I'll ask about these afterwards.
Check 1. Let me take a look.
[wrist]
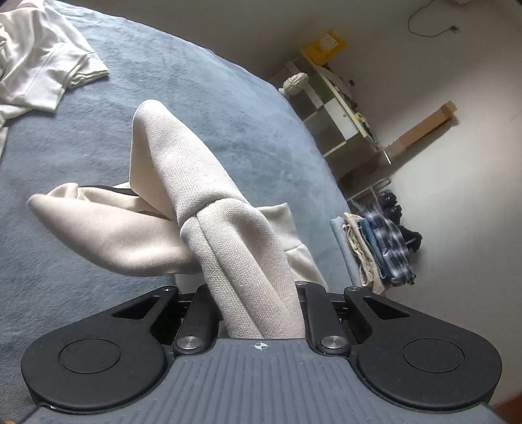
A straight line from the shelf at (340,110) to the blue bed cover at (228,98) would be 970 millimeters long.
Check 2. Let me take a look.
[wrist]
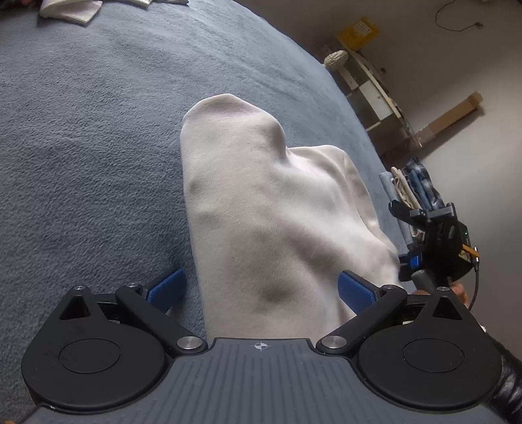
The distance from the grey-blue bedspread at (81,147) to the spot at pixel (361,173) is 509 millimeters.
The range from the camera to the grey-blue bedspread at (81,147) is 113 millimeters.
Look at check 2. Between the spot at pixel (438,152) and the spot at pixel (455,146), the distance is 147 millimeters.
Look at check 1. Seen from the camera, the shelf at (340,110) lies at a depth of 1311 millimeters.
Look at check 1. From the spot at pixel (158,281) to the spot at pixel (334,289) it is 404 millimeters.
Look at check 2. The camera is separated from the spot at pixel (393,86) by 1449 millimeters.
